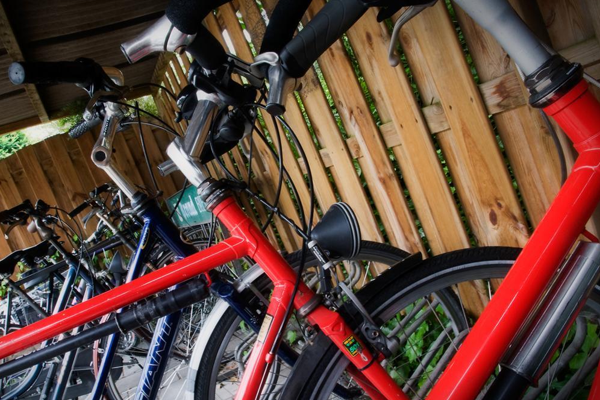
From where this photo was taken, how far away is the black handlebar grip at pixel (52, 72)?
Answer:
Around 69.5 cm.
Compute the depth of the surface at (494, 363) in camera coordinates.
Answer:
58.6 cm, roughly.
Out of the surface at (519, 300) and the surface at (487, 82), which is closer in?
Answer:
The surface at (519, 300) is nearer.
I'd like the distance from the camera to the surface at (164, 340).
Answer:
Roughly 91.2 cm from the viewpoint.
What distance separates the black handlebar grip at pixel (52, 72) from the surface at (487, 82)?
Answer:
I'd say 69.8 cm.
